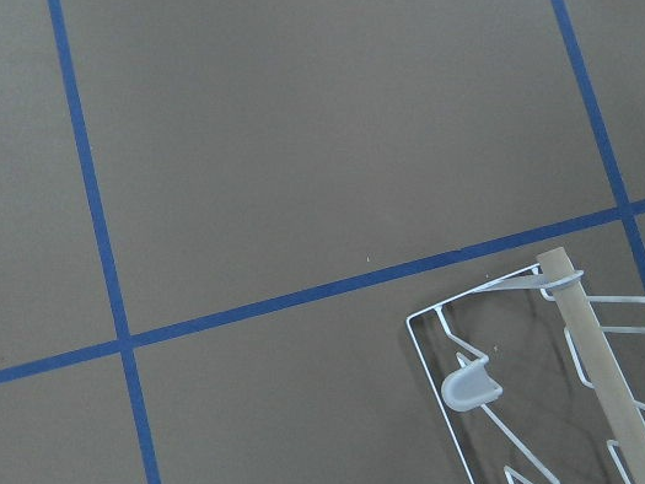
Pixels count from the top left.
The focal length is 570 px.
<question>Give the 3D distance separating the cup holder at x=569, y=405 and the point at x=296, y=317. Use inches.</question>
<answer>8.5 in.</answer>
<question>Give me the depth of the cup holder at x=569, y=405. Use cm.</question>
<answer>42.3 cm.</answer>
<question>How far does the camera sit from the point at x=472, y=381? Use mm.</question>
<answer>278 mm.</answer>
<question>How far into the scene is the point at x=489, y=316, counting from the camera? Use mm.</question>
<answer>434 mm.</answer>
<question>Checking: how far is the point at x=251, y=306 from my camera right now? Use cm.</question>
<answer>45.1 cm.</answer>
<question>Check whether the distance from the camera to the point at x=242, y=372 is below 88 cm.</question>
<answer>Yes.</answer>
